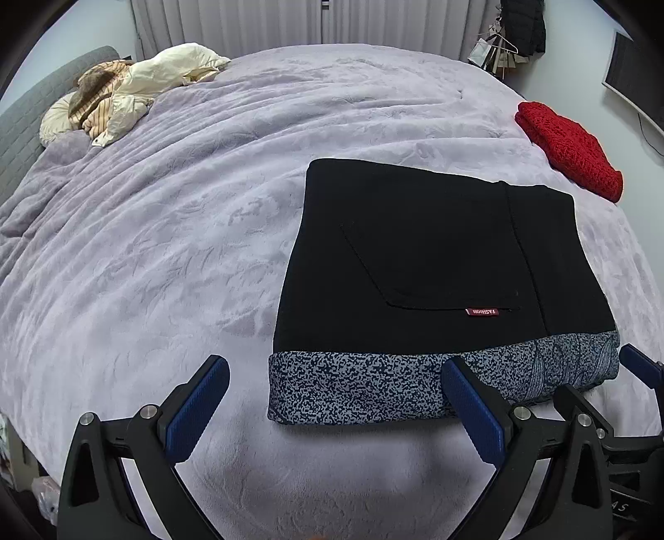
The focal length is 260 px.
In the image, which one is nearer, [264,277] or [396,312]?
[396,312]

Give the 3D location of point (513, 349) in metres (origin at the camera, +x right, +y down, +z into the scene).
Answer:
(0.096, 0.036, 0.108)

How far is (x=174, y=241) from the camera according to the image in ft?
0.700

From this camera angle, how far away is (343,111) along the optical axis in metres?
0.340

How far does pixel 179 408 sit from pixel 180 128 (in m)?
0.488

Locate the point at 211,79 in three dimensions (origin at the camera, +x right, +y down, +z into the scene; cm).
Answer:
(-37.5, -62.1, 53.6)

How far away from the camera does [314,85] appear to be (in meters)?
0.423

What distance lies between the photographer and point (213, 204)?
0.239 metres

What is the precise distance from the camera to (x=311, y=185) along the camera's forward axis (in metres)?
0.177

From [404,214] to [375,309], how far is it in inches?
2.73

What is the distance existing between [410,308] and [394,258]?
0.099ft

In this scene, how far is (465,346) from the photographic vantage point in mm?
112

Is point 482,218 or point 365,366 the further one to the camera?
point 482,218

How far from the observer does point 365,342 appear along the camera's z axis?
0.379ft

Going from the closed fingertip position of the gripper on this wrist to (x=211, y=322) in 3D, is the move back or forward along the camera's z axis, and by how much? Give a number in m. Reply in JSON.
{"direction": "forward", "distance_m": 0.038}

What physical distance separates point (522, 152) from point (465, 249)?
0.312 meters

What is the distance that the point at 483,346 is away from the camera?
4.41 inches

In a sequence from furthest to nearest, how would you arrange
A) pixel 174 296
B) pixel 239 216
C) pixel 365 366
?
pixel 239 216 > pixel 174 296 > pixel 365 366

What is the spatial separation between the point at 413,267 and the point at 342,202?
0.063 meters

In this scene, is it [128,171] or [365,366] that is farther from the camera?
[128,171]

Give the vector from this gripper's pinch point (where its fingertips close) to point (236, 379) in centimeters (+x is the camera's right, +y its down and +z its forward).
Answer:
(-6.1, 2.8, 1.5)

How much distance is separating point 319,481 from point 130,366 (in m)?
0.162

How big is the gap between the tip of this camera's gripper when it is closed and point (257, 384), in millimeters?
57

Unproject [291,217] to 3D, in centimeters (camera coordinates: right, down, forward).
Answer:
(-3.7, -5.7, 22.2)

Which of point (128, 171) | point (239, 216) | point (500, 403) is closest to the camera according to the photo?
point (500, 403)

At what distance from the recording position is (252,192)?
24.3 centimetres

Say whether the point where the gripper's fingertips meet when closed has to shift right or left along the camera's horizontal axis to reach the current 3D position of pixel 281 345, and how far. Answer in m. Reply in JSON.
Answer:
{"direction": "left", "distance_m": 0.024}
